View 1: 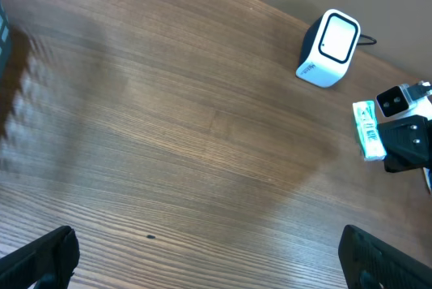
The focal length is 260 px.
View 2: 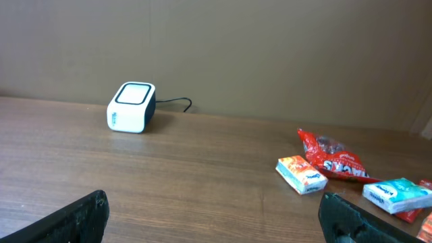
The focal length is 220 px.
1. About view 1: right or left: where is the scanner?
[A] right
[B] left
[A]
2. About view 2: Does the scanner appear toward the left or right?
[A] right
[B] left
[B]
